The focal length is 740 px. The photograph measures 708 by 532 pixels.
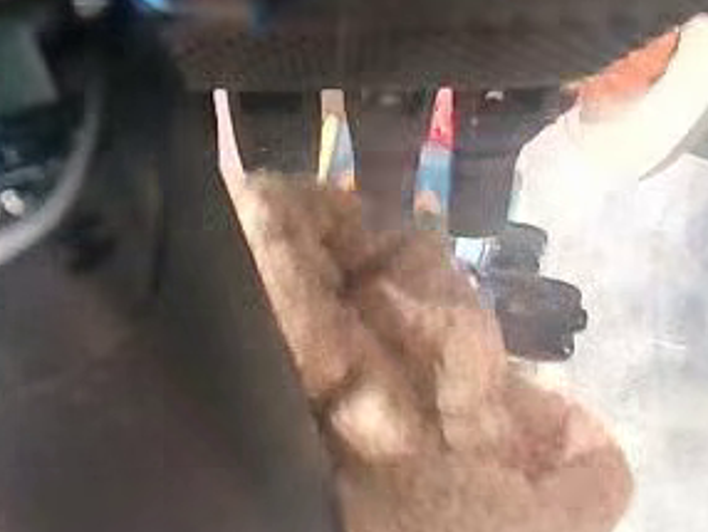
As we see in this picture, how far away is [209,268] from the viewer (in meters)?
0.063

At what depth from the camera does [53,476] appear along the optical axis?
0.209 ft

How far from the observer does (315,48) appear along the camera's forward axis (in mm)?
67

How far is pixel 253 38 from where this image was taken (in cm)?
6.4

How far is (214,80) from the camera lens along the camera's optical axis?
7.2 cm

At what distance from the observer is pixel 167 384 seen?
0.063 metres

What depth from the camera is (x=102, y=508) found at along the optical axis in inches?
2.68

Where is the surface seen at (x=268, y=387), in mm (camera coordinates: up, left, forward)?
(-13, 9, 76)

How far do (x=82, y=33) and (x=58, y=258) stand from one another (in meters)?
0.016

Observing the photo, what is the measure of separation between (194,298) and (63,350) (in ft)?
0.038

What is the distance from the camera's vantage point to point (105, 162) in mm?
52

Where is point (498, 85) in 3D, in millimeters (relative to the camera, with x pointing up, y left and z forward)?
(19, -15, 80)

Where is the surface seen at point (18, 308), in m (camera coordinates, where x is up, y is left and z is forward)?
(-0.003, 0.024, 0.052)

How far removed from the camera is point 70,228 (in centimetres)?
5.1
